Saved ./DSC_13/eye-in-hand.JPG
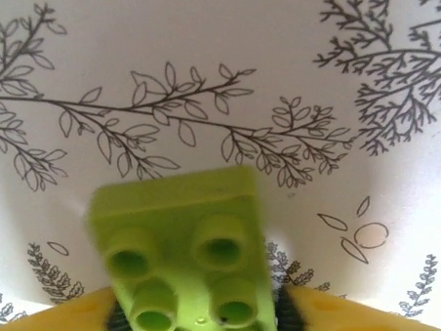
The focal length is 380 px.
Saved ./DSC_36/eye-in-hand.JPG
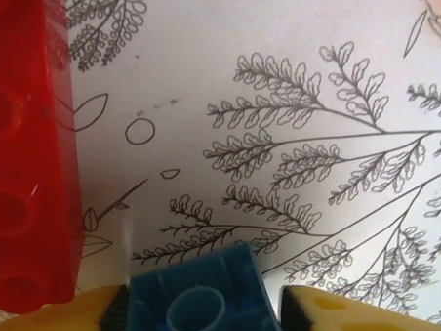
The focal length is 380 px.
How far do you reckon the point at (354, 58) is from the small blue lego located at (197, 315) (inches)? 2.5
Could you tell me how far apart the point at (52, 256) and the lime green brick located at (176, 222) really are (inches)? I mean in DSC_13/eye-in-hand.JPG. 1.4
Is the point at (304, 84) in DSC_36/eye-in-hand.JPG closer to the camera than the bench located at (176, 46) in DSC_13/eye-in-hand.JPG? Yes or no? No.
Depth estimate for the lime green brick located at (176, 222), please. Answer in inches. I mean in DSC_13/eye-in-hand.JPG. 2.7
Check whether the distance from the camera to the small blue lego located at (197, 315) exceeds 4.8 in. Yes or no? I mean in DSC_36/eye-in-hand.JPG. No.
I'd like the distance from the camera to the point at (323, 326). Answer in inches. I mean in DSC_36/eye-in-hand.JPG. 2.7
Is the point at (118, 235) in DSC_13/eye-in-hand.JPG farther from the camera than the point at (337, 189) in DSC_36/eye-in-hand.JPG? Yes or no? No.
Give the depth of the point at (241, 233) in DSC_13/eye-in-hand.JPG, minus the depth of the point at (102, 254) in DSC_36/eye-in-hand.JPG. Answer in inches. -0.9
